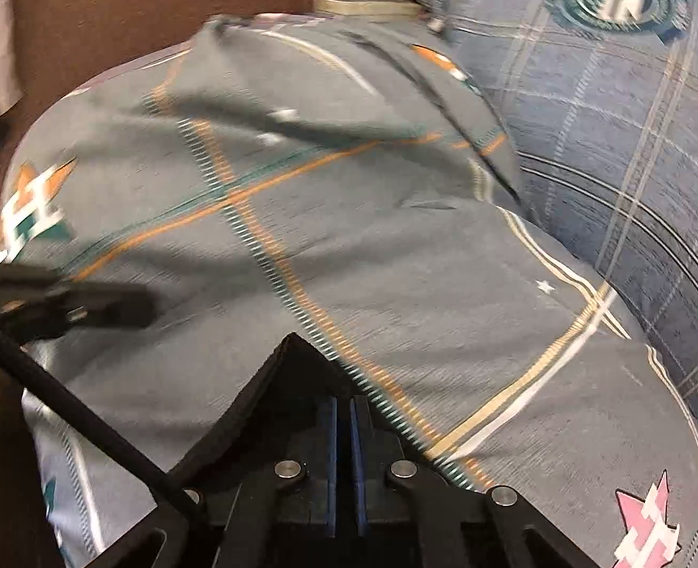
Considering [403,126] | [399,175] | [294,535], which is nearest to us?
[294,535]

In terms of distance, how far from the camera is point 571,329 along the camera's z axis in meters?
0.197

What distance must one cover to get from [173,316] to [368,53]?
0.293 meters

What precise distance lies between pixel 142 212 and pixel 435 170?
226 mm

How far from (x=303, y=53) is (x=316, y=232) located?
0.553 ft

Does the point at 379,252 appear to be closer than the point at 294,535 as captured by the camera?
No

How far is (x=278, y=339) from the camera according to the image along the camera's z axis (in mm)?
192

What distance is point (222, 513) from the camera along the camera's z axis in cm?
5.7

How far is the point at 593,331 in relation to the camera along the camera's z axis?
0.195 metres

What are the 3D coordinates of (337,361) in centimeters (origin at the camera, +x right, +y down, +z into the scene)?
(-0.7, 4.4, 18.3)

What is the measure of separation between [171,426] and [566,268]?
32.3 cm

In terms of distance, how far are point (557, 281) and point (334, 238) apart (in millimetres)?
190

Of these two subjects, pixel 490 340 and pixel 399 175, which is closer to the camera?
pixel 490 340

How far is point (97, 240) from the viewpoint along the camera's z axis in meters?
0.161

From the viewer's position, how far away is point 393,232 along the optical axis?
243mm

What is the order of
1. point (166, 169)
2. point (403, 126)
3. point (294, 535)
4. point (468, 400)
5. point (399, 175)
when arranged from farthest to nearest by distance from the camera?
point (399, 175)
point (403, 126)
point (166, 169)
point (468, 400)
point (294, 535)

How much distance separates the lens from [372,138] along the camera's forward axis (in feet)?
0.746

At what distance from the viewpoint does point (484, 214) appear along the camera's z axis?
269mm

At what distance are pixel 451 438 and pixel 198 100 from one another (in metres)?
0.263

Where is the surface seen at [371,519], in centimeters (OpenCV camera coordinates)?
(0.5, 5.1, 5.8)

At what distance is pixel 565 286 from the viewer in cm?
23.5

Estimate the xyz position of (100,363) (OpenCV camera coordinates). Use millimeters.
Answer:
(-170, 50, 170)

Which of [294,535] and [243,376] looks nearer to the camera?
[294,535]
